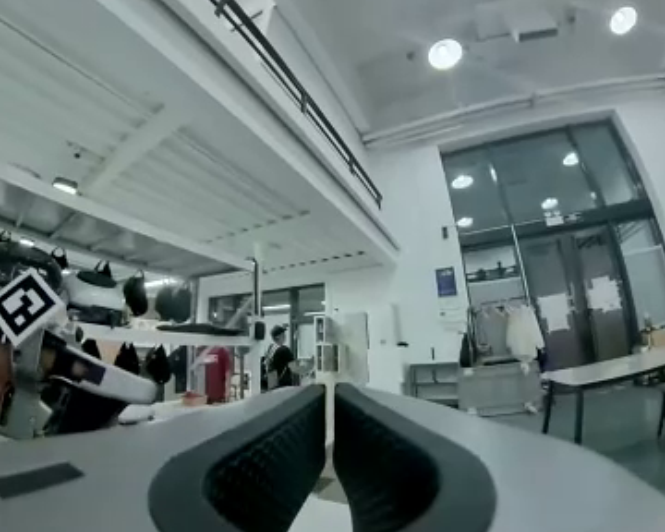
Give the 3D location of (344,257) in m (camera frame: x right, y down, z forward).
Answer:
(0.208, -0.143, 4.819)

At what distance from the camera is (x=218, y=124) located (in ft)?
4.918

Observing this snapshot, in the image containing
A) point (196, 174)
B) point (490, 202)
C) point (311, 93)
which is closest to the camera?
point (196, 174)

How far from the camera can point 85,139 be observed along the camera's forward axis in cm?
170.5

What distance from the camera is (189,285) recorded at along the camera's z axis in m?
1.806

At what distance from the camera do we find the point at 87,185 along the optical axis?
1.992 metres

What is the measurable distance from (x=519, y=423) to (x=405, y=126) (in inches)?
188.36

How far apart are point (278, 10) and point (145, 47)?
288.1 centimetres

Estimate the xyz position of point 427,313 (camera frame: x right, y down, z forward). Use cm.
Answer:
(143.9, 72.2, 408.5)

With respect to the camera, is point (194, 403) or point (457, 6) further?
point (457, 6)

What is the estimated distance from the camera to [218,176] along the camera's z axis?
246.1 cm

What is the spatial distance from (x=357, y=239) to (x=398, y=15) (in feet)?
11.466

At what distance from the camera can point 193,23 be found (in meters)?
1.082

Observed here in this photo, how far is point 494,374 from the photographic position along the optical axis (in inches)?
125.33

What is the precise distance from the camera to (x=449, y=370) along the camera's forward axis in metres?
3.672

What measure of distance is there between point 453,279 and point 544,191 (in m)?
2.258

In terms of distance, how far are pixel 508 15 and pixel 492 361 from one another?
192.29 inches

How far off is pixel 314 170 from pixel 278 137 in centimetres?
50.9

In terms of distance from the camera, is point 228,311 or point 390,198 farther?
point 228,311

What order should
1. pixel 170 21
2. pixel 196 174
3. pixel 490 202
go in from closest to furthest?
pixel 170 21 → pixel 196 174 → pixel 490 202

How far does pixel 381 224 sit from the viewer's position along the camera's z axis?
364.6 centimetres

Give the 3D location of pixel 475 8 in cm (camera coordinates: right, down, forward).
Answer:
(204.3, -365.7, 280.9)
